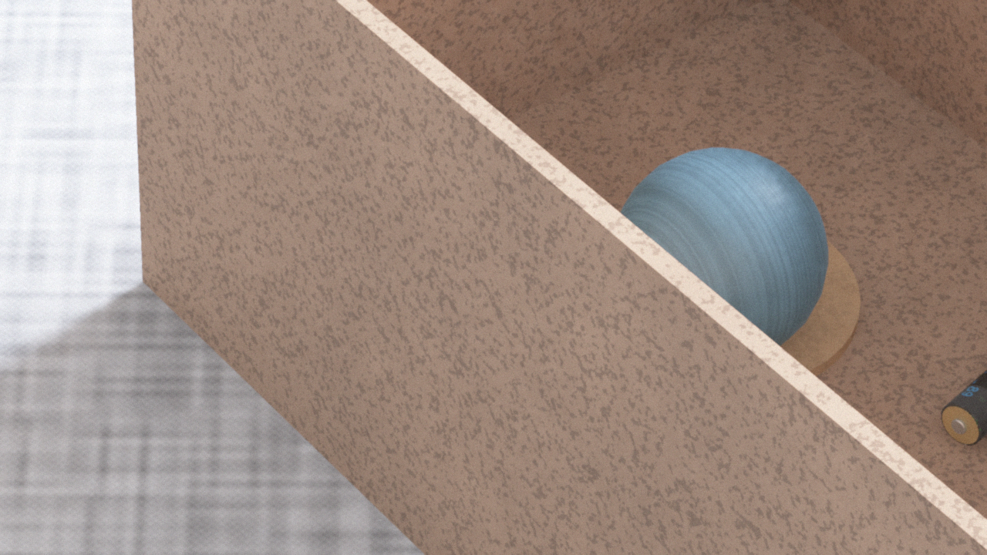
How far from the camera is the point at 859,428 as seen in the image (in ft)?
2.760

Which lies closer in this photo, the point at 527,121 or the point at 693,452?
the point at 693,452

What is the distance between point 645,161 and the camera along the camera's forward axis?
1.171 meters

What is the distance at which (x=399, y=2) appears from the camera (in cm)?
111.8

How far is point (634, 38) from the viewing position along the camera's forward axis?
1.203 metres

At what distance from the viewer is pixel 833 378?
1098mm

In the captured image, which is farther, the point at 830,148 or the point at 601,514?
the point at 830,148

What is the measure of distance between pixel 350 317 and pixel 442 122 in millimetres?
103

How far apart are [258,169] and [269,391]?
8.3 cm

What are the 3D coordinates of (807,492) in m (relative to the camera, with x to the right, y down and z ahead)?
(0.074, 0.051, 0.865)

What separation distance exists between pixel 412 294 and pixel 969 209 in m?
0.246

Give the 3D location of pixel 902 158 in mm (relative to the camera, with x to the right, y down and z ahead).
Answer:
(131, -38, 1177)

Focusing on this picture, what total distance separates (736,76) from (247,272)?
8.57 inches

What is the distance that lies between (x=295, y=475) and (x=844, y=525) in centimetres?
25.0

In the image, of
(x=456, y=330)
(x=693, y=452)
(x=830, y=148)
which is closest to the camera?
(x=693, y=452)

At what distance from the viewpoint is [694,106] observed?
1.193m

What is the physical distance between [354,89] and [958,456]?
22.8 centimetres

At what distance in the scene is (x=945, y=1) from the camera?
1.168 meters

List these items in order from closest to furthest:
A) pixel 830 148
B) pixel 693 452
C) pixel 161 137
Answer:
pixel 693 452 < pixel 161 137 < pixel 830 148

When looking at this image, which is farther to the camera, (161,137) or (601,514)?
(161,137)

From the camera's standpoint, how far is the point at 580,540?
0.964 metres

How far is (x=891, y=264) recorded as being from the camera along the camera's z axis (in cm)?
113.8

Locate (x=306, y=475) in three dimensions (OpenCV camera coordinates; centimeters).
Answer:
(-5.4, 5.8, 106.4)
